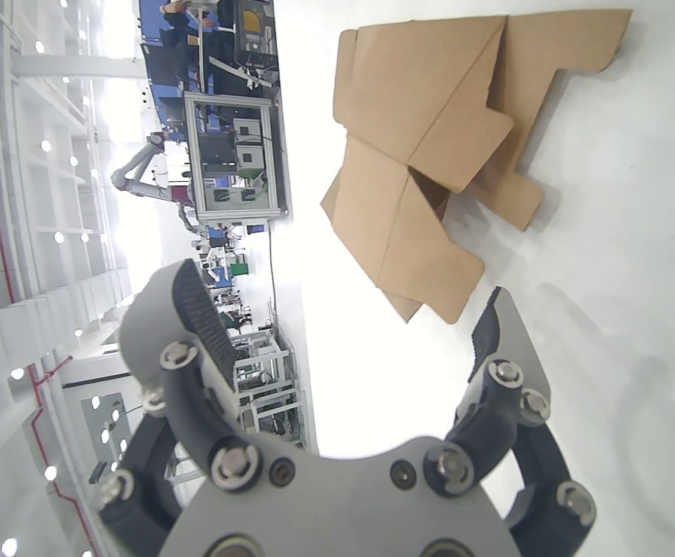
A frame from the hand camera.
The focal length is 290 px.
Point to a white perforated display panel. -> I'd need a view that shows the white perforated display panel, and this one doesn't.
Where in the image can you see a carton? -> (424,151)
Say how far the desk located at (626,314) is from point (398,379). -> 20.2 cm
